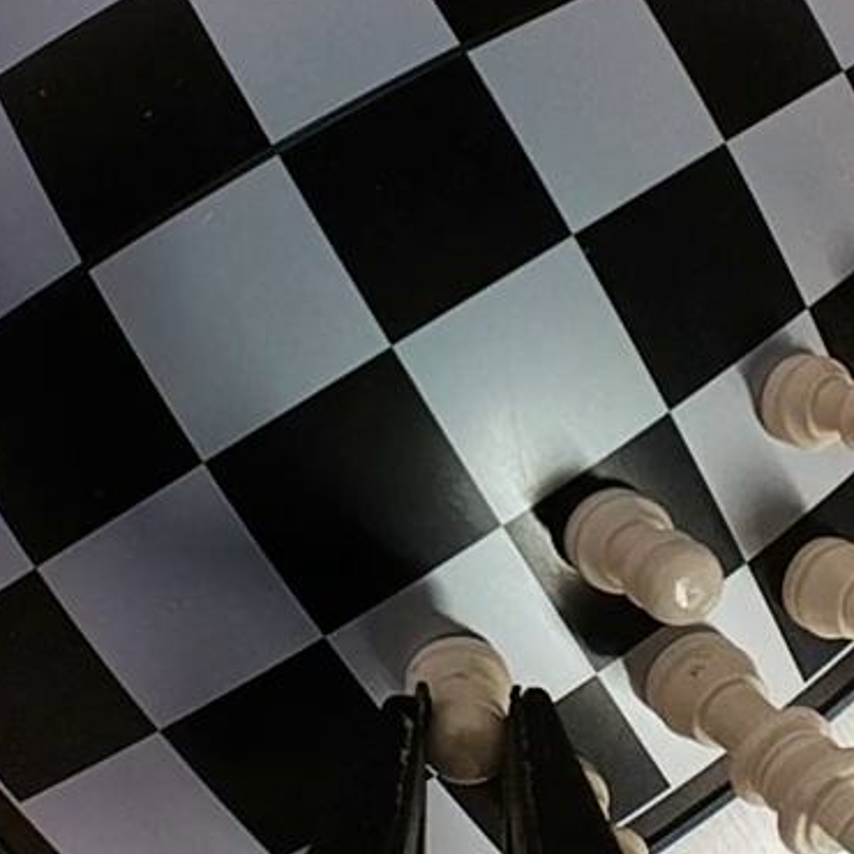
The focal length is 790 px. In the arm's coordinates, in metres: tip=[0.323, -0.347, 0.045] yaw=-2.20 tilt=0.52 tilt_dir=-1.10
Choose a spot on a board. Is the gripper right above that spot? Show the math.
Board: pixel (289, 185)
Spot straight below the gripper: (463, 729)
Gap right in the image ~ -0.021 m
Gap up in the image ~ 0.073 m
Image right, in the arm's axes = (cos(yaw), sin(yaw)) = (cos(-2.20), sin(-2.20)) = (-0.589, -0.808)
Image up, in the arm's axes = (-sin(yaw), cos(yaw)) = (0.808, -0.589)
Move = gap right * image right + gap up * image up = -0.021 * (-0.589, -0.808) + 0.073 * (0.808, -0.589) = (0.071, -0.026) m
Goal = tip + move = (0.323, -0.347) + (0.071, -0.026) = (0.394, -0.373) m
Length of the move = sqrt(0.071**2 + (-0.026)**2) = 0.076 m
Lined up (within 0.02 m)? 0.076 >= 0.02, so no
